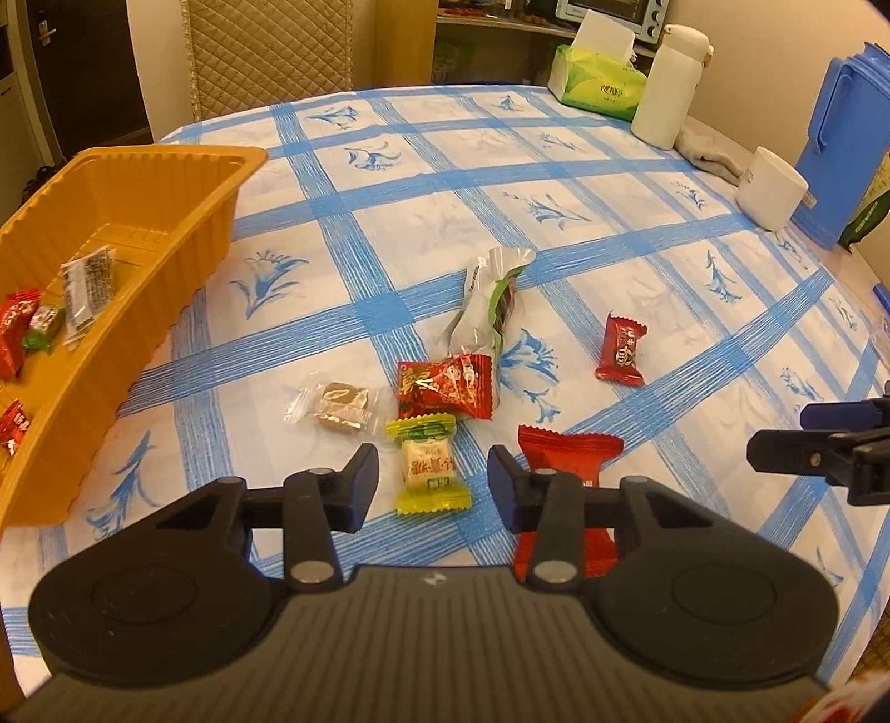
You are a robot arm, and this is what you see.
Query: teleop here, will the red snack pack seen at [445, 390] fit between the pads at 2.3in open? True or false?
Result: true
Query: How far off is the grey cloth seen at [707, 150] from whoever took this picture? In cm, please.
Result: around 43.4cm
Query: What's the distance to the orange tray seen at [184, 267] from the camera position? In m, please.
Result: around 0.199m
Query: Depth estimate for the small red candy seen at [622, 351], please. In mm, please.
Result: around 218mm
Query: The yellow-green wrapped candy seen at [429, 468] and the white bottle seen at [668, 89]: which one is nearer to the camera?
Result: the yellow-green wrapped candy
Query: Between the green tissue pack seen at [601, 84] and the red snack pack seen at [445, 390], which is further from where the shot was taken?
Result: the green tissue pack
